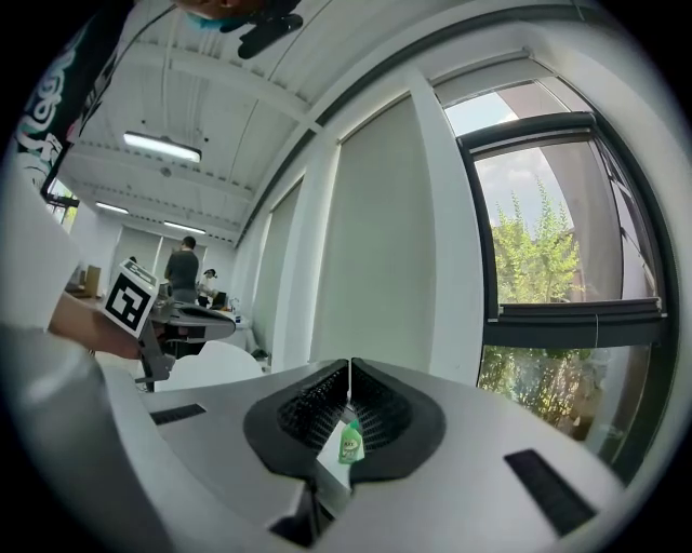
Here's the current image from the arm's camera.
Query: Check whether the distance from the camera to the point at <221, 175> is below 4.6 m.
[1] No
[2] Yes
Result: [2]
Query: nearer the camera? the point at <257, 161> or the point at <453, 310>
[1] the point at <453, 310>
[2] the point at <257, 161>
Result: [1]
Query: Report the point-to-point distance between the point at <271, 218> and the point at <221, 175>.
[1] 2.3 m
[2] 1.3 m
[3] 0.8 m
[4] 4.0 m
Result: [2]
